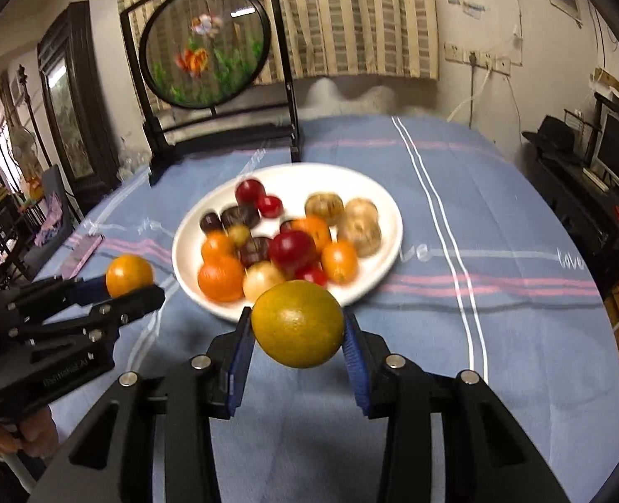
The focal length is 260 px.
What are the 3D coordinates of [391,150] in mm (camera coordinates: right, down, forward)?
(150, -182, 420)

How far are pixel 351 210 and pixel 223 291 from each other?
0.522 feet

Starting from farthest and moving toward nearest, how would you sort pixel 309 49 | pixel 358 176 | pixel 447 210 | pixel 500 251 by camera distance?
pixel 309 49 → pixel 358 176 → pixel 447 210 → pixel 500 251

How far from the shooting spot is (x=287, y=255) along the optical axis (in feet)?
0.665

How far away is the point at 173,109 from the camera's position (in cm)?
106.5

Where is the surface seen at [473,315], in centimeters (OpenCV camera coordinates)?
(14.7, 5.7, 18.8)

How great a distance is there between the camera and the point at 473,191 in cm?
30.8

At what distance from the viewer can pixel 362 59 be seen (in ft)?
2.551

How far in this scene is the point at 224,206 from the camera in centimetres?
33.6

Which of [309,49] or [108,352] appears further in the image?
[309,49]

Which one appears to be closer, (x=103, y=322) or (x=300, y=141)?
(x=103, y=322)

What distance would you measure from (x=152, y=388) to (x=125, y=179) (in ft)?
4.848

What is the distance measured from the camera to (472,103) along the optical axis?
2.665 feet

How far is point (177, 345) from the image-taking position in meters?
0.207

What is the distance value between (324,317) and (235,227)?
205 millimetres

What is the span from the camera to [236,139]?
1.624 ft

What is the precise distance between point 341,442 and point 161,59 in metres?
0.672

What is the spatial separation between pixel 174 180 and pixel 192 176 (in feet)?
0.156

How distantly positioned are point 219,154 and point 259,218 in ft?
1.060

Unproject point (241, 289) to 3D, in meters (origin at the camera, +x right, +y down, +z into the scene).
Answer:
(-0.060, 0.034, 0.219)

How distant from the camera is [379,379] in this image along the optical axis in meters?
0.072

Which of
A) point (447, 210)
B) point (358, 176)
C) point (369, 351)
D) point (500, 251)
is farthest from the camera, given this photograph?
point (358, 176)

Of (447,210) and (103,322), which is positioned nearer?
(103,322)
